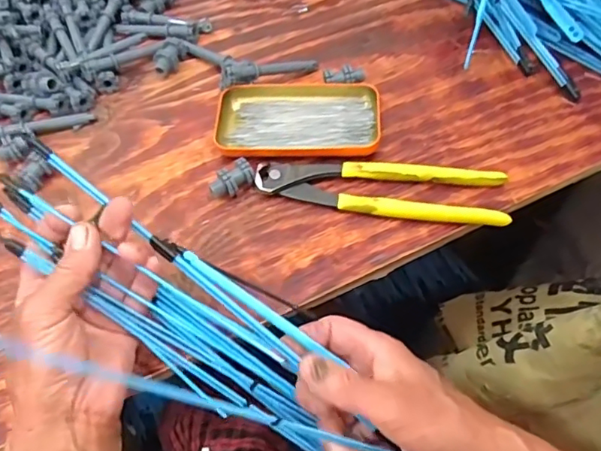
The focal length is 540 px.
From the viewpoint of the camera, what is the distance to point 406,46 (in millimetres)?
555

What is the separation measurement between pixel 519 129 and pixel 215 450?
1.446 ft

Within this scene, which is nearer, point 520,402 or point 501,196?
point 501,196

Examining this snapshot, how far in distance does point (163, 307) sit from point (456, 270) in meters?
0.773

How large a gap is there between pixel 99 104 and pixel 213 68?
0.120 meters

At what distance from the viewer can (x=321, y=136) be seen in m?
0.487

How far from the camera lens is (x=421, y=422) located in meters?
0.319

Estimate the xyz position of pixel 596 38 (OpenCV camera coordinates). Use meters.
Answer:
(0.274, -0.173, 0.500)

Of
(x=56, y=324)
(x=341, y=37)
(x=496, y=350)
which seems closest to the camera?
(x=56, y=324)

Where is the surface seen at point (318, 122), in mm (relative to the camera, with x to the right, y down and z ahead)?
(17, -95, 495)

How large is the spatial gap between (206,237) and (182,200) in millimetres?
48

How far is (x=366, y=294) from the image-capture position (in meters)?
1.005

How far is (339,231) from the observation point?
0.440 meters

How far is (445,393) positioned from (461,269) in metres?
0.744

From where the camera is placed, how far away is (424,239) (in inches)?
17.08

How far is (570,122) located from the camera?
491 millimetres

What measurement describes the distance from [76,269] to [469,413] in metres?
0.248

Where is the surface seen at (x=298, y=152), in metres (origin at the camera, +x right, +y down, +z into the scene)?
(-0.002, -0.065, 0.479)

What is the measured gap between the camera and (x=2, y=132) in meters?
0.501

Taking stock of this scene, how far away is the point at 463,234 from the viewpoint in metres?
0.440

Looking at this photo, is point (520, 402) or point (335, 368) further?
point (520, 402)

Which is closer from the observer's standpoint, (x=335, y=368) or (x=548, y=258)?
(x=335, y=368)

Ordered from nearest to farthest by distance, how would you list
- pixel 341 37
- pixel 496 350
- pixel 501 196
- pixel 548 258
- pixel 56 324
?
1. pixel 56 324
2. pixel 501 196
3. pixel 341 37
4. pixel 496 350
5. pixel 548 258
